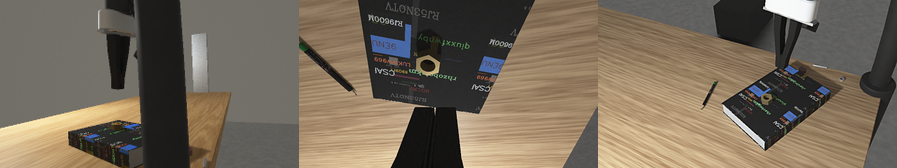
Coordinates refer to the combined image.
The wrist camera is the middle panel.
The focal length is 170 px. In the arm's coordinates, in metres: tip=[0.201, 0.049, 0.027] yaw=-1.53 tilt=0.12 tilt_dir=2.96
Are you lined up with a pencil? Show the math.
Pencil: at (325, 67)
Going straight down, the gripper lands at: (447, 36)
Error right in the picture ≈ -0.183 m
Error up in the picture ≈ -0.068 m
Picture right, in the arm's axes = (cos(yaw), sin(yaw)) = (cos(-1.53), sin(-1.53)) = (0.041, -0.999)
Picture up, in the arm's axes = (-sin(yaw), cos(yaw)) = (0.999, 0.041)
Move = error right × picture right + error up × picture up = -0.183 × (0.041, -0.999) + (-0.068) × (0.999, 0.041) = (-0.075, 0.180) m
New position = tip + move = (0.201, 0.049) + (-0.075, 0.180) = (0.126, 0.229) m
Distance to move = √((-0.075)² + 0.180²) = 0.195 m
Lined up (within 0.02 m)? 0.195 ≥ 0.02, so no
